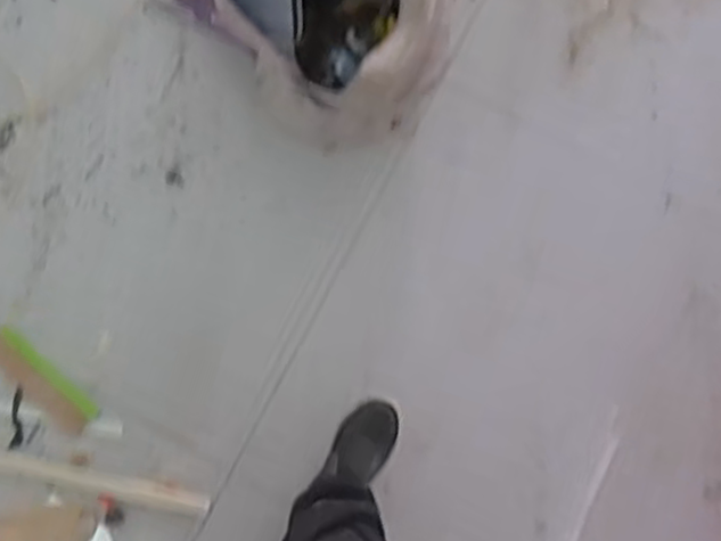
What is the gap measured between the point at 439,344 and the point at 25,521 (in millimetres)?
712

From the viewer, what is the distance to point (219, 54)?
4.536 feet

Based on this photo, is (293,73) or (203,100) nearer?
(293,73)

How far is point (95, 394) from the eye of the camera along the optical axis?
128.3cm

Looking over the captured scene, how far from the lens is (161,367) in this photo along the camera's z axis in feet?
4.312

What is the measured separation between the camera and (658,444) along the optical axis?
137.6 centimetres

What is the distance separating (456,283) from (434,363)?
13.8 cm

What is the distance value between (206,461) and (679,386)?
77.0 cm

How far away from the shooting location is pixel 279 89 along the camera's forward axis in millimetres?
1261

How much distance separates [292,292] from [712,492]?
0.736m

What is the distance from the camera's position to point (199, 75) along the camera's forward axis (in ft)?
4.528

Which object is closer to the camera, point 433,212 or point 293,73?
point 293,73

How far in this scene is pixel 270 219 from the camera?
137.9 cm

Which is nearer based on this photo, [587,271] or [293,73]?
[293,73]

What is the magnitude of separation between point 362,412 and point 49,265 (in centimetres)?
56.5

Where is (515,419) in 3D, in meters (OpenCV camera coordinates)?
(0.245, 0.240, 1.362)

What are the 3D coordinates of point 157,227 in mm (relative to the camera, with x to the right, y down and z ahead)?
(-339, -72, 1349)

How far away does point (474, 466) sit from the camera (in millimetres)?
1354

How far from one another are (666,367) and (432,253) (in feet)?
1.370

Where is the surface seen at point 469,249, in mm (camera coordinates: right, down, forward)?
(177, -34, 1395)

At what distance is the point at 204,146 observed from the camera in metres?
1.372
